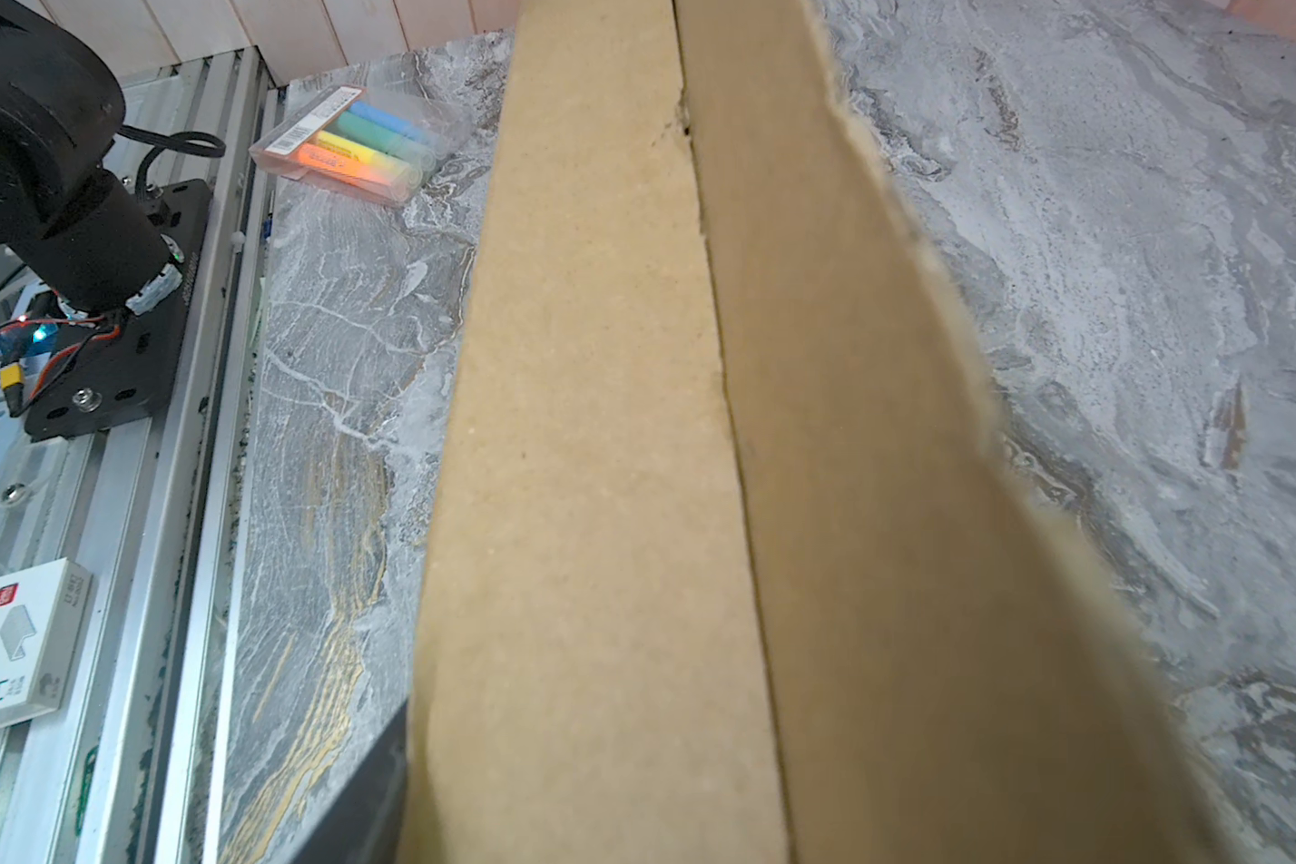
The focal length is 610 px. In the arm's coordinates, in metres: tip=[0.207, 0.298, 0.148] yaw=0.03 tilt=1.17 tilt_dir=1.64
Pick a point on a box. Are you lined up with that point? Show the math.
Box: pixel (34, 607)
Where the gripper would land, going straight down: (581, 714)
Offset right in the image ≈ -0.236 m
Offset up in the image ≈ 0.070 m
Image right, in the arm's axes = (cos(yaw), sin(yaw)) = (cos(0.03), sin(0.03)) = (1.000, 0.030)
Image up, in the arm's axes = (-sin(yaw), cos(yaw)) = (-0.030, 1.000)
Move = offset right × image right + offset up × image up = -0.236 × (1.000, 0.030) + 0.070 × (-0.030, 1.000) = (-0.238, 0.063) m
Target = tip + move = (0.207, 0.298) + (-0.238, 0.063) = (-0.031, 0.361) m
Length of the move = √((-0.238)² + 0.063²) = 0.246 m
Lined up (within 0.02 m)? 0.246 ≥ 0.02, so no
